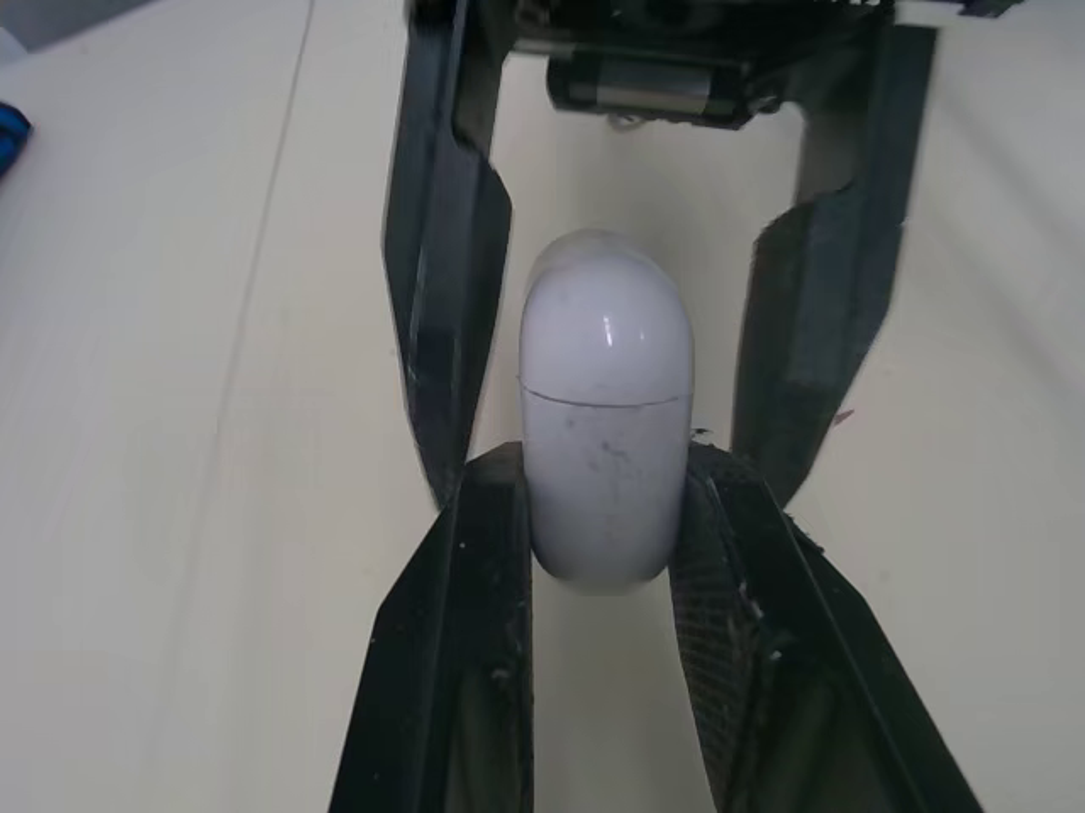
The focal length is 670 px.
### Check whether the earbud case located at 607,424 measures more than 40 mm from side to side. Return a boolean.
false

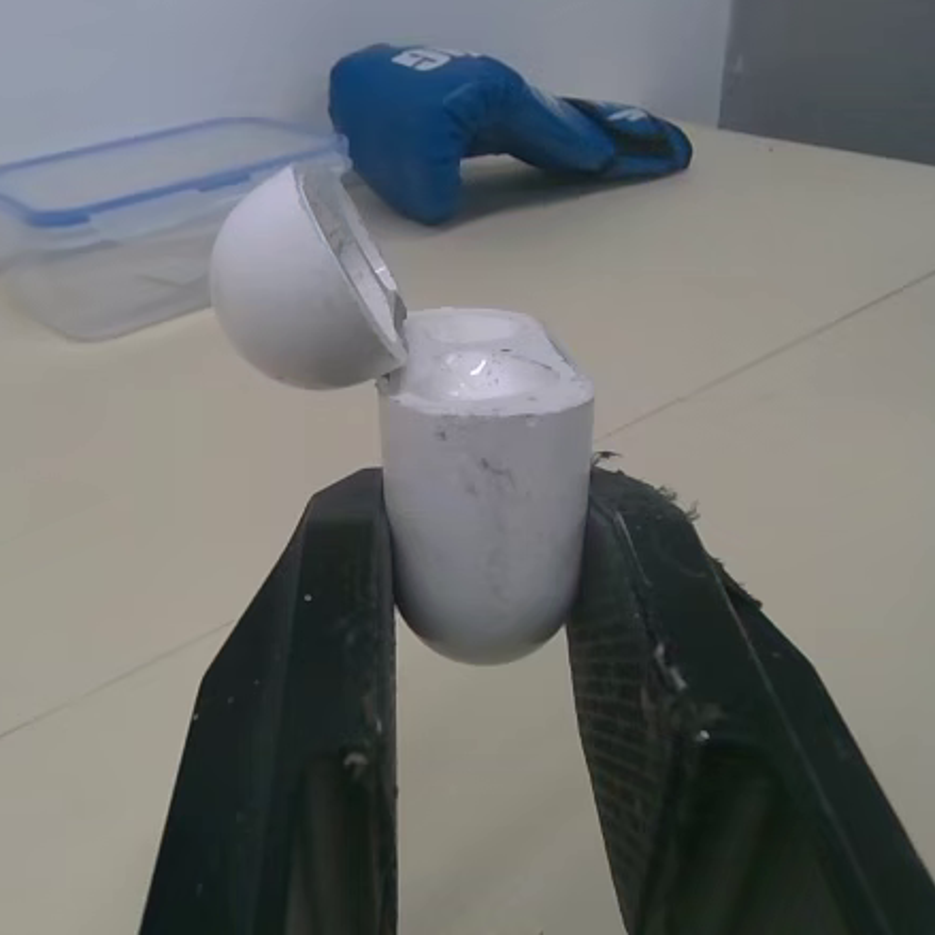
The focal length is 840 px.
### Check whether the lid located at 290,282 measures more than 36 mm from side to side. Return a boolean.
false

